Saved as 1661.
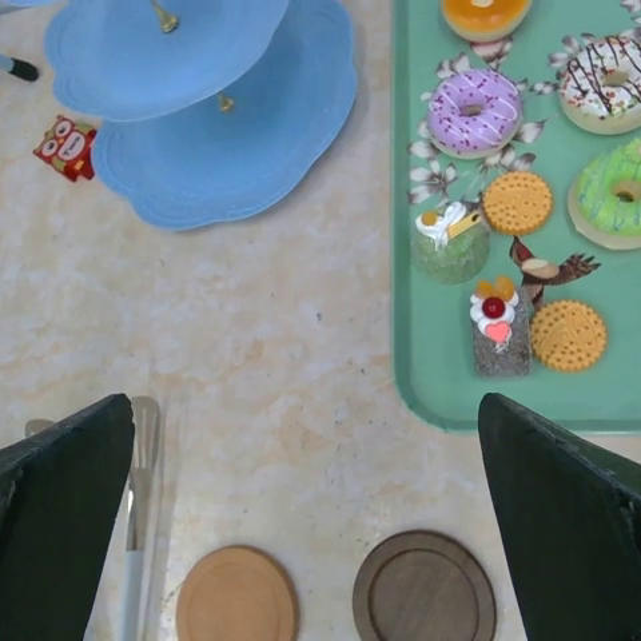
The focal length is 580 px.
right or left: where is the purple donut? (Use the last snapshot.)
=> Right.
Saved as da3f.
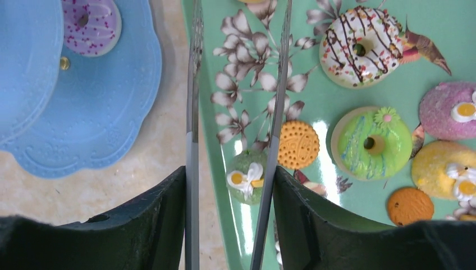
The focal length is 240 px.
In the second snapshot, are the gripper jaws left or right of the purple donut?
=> Right.
